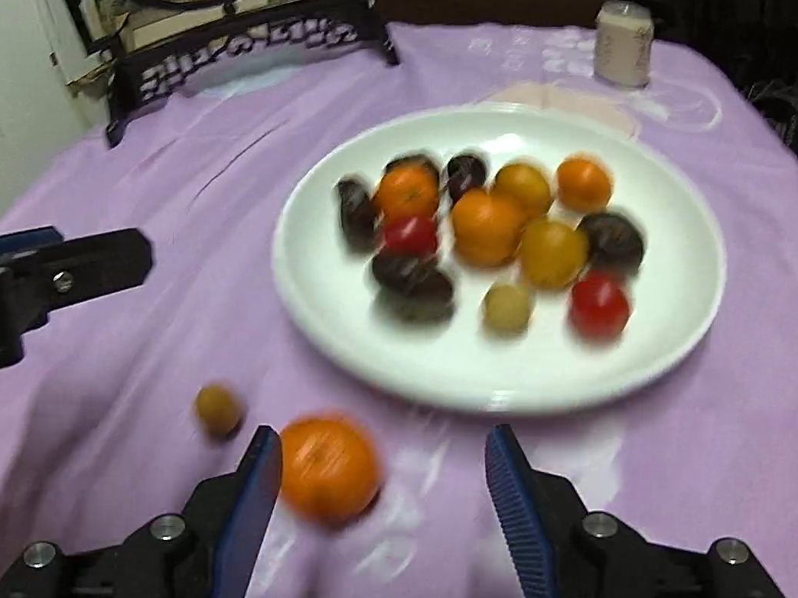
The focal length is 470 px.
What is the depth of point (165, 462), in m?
0.208
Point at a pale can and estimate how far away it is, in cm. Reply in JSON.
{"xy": [623, 45], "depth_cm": 38.6}
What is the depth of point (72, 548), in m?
0.175
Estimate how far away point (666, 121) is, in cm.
35.8
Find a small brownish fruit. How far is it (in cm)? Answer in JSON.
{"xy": [219, 408], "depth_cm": 20.7}
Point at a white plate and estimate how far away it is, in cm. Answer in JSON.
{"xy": [661, 353], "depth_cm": 17.9}
